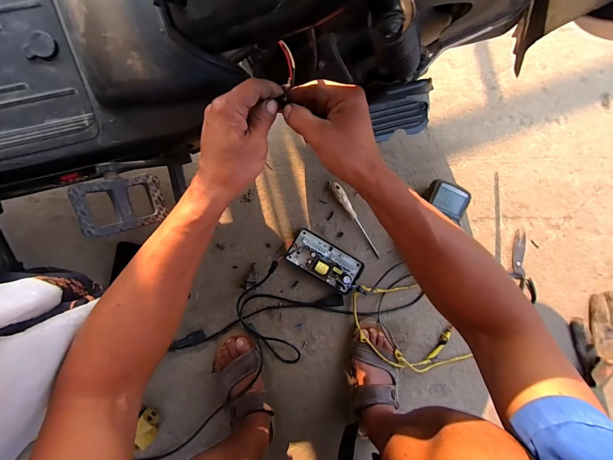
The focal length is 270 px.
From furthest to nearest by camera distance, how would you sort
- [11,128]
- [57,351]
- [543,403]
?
[11,128], [57,351], [543,403]

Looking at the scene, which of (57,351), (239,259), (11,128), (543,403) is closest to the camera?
(543,403)

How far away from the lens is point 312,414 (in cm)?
60.7

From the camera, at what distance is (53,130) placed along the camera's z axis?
0.323 m

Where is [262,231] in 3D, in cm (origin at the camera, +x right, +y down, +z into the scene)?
(-10.0, 0.4, 61.7)

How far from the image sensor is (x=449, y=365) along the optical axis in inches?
24.71

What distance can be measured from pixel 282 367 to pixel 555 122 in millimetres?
872

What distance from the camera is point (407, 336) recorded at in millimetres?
631

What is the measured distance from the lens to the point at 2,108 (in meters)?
0.317

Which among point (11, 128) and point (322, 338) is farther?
point (322, 338)

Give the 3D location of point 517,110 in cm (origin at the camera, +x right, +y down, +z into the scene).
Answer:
(51.3, -29.1, 65.6)

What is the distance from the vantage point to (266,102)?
0.301m

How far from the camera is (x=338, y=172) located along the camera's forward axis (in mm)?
296

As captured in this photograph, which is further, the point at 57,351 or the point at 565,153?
the point at 565,153

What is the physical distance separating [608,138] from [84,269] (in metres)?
1.261

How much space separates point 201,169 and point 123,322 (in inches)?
6.59

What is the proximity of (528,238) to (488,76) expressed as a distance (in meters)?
0.401

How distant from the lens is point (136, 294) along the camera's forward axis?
266 mm

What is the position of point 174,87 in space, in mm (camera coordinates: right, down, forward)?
(-149, -161, 305)

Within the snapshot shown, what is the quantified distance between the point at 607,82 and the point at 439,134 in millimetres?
432

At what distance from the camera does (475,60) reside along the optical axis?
64.7 centimetres

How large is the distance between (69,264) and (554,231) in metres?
1.129

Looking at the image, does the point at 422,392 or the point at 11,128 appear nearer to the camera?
the point at 11,128
